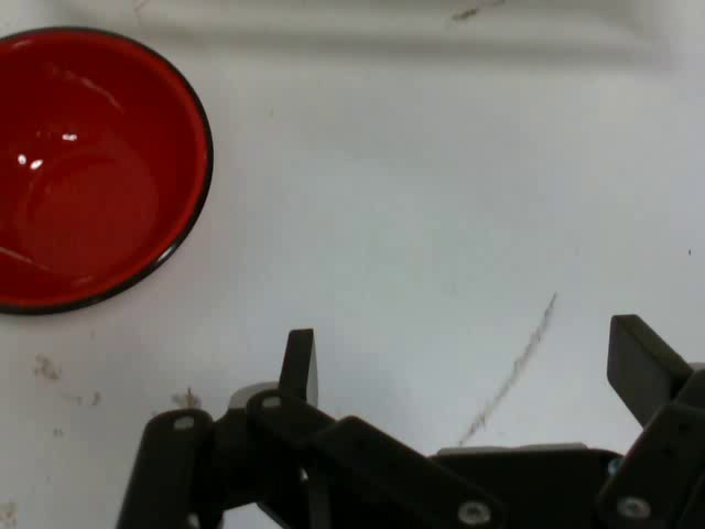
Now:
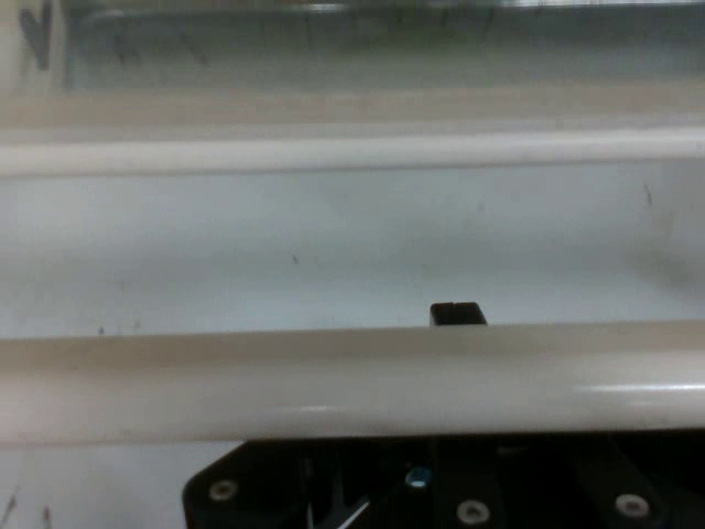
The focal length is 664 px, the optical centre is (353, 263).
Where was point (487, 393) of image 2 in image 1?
out of view
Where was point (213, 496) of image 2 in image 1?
on the gripper
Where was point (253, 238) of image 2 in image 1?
out of view
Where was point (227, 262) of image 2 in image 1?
out of view
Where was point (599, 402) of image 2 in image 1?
out of view
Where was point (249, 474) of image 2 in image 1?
on the gripper
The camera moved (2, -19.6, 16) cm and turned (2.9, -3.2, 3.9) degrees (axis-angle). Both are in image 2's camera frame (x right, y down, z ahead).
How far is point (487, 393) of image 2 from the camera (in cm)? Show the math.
Match in image 1: out of view, so can't triangulate
Depth ≈ 11.7 cm
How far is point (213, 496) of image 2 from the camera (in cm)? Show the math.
Match in image 1: it moves with the camera, so can't triangulate
Depth ≈ 10.6 cm
